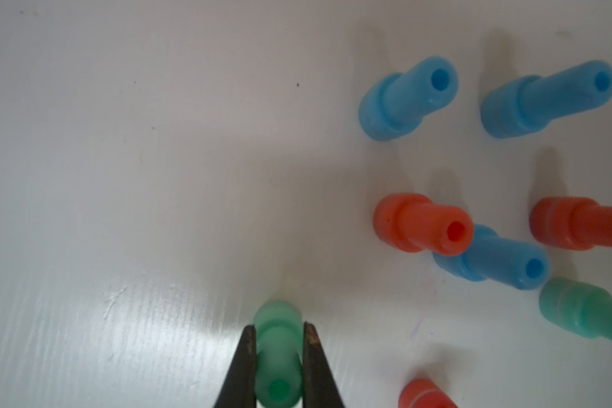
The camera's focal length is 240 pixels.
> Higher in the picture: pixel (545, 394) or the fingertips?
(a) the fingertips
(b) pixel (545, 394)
a
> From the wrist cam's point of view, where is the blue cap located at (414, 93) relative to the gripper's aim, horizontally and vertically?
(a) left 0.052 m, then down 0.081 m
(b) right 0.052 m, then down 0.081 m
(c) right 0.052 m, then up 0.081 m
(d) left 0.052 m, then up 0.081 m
c
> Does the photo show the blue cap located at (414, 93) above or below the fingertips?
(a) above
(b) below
a
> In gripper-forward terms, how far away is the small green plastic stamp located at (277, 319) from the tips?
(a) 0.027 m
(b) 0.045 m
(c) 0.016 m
c
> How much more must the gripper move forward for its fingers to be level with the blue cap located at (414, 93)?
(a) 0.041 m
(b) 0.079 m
a
